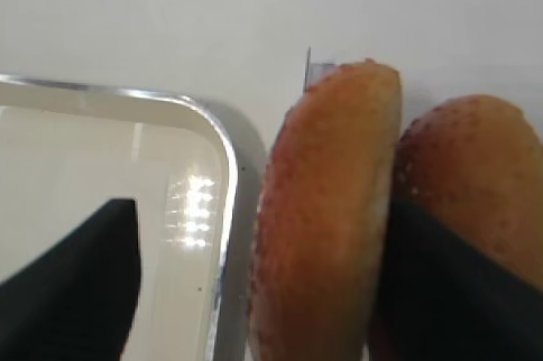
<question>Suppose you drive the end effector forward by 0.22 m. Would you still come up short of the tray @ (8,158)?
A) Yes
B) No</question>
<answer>B) No</answer>
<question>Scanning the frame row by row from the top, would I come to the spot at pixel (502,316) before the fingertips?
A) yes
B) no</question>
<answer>B) no</answer>
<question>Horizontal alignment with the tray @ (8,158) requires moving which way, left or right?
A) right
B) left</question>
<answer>B) left</answer>
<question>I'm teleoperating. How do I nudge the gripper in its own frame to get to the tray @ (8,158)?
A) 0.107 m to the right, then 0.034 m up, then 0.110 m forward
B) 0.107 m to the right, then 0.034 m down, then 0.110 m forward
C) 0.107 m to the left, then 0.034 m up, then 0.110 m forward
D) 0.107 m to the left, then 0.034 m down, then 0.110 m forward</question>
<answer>D) 0.107 m to the left, then 0.034 m down, then 0.110 m forward</answer>
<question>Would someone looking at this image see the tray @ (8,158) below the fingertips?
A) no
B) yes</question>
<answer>A) no</answer>
